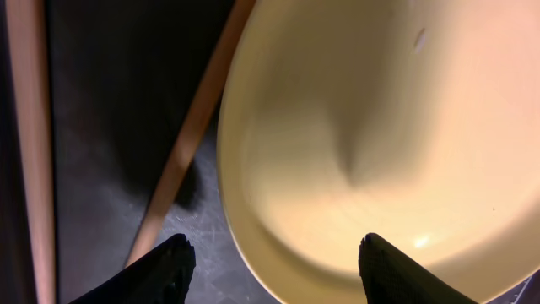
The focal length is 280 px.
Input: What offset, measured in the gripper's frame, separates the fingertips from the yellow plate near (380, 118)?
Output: right by 4.3cm, up by 3.7cm, forward by 3.1cm
